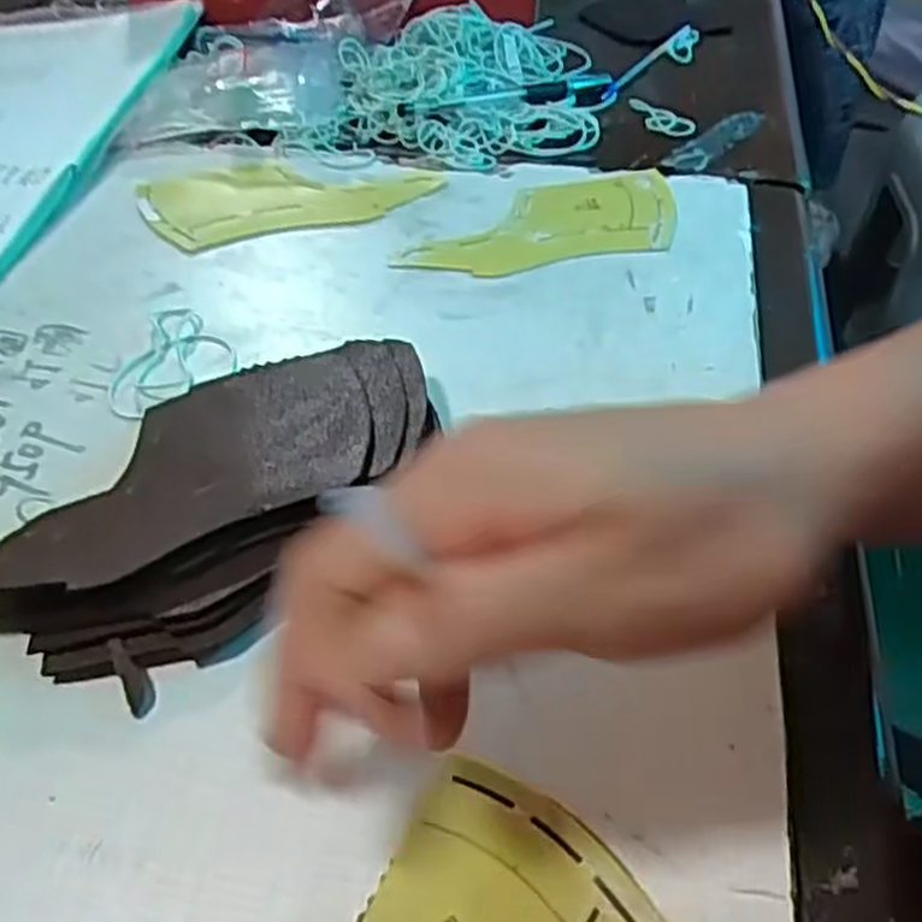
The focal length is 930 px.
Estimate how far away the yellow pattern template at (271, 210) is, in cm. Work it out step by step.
Edges: (149, 227), (441, 174)
True size ≈ 15.8 cm
Size in pixels = √((441 - 149)² + (227 - 174)²) = 297 px
Distance = focal length · true size / size in pixels = 930 · 15.8 / 297 = 49.5 cm
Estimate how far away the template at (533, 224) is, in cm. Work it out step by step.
Edges: (391, 260), (676, 213)
True size ≈ 14.5 cm
Size in pixels = √((676 - 391)² + (260 - 213)²) = 289 px
Distance = focal length · true size / size in pixels = 930 · 14.5 / 289 = 46.7 cm
